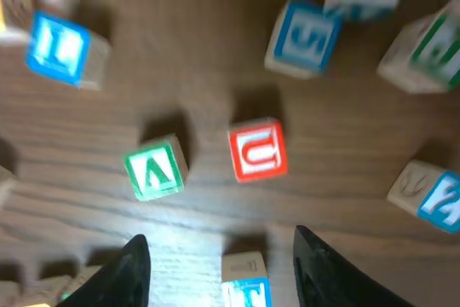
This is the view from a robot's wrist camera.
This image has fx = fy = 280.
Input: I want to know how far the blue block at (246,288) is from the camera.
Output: Around 17.5 cm
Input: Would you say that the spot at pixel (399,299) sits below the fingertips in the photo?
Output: Yep
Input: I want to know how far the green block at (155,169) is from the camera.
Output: Around 16.2 cm
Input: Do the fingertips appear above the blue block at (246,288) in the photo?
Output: Yep
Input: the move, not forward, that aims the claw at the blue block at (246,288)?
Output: Right by 2.1 cm / down by 8.1 cm
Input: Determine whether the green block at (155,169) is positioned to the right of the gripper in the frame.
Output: Nope
